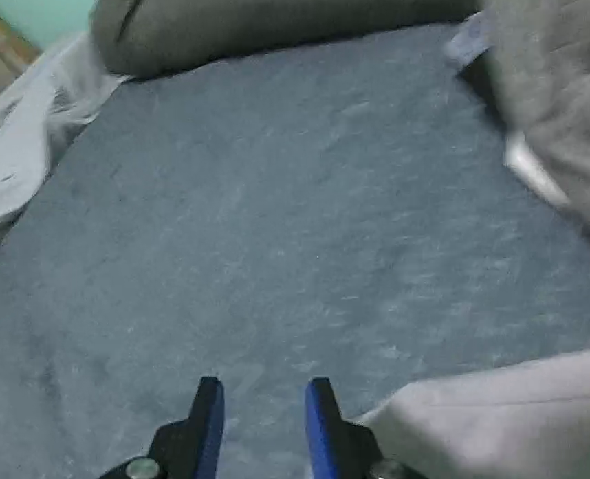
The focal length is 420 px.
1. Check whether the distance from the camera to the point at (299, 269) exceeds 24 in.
No.
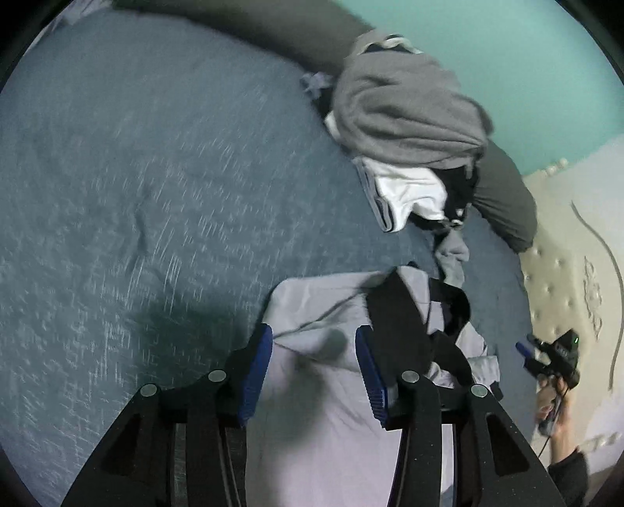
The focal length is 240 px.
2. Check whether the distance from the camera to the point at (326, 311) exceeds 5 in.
Yes.
